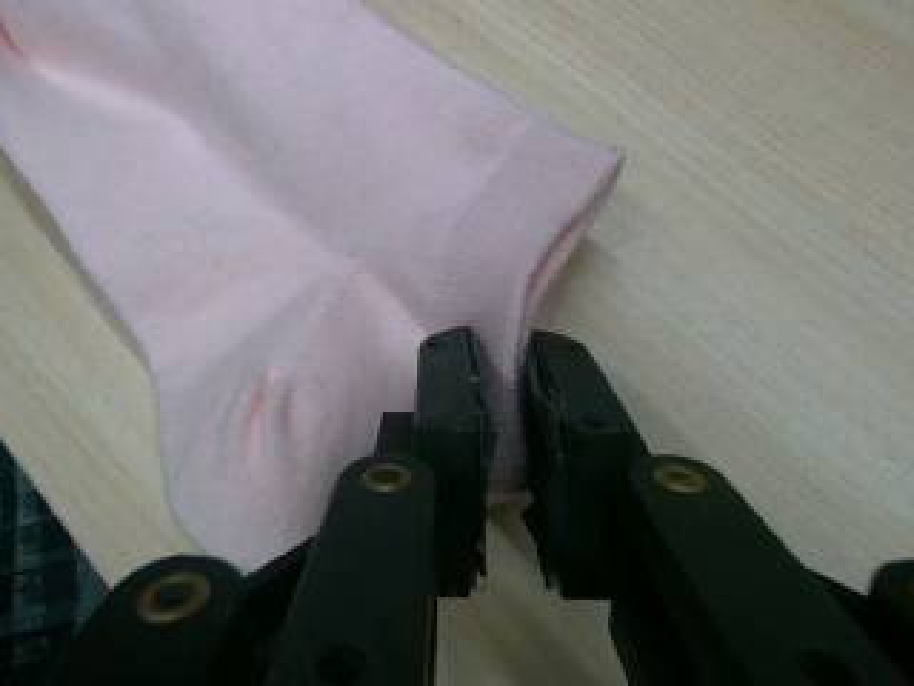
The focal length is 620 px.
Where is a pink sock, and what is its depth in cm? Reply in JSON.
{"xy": [318, 207], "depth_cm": 10.6}
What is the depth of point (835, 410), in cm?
11.0
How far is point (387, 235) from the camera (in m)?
0.100
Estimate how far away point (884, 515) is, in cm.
10.5
